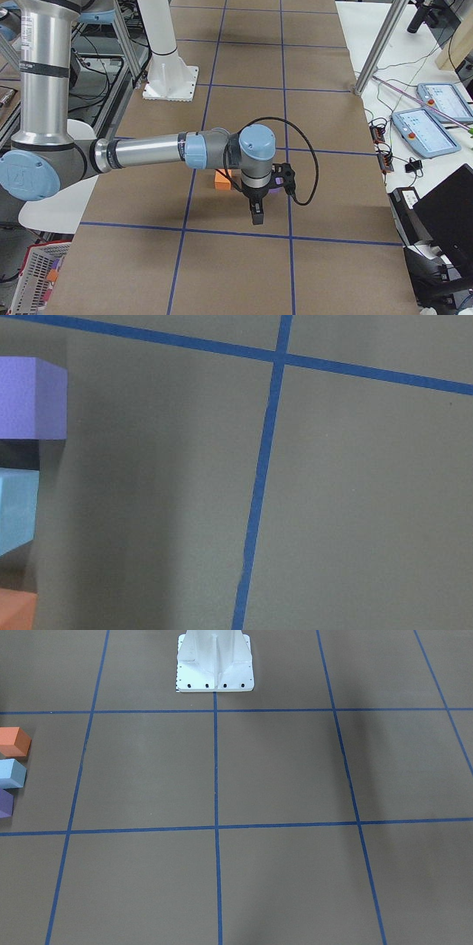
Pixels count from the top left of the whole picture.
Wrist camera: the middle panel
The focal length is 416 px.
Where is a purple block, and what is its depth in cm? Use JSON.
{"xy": [11, 394], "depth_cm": 30.9}
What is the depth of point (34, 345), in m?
0.369
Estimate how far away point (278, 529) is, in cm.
38.3
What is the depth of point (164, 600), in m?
0.376
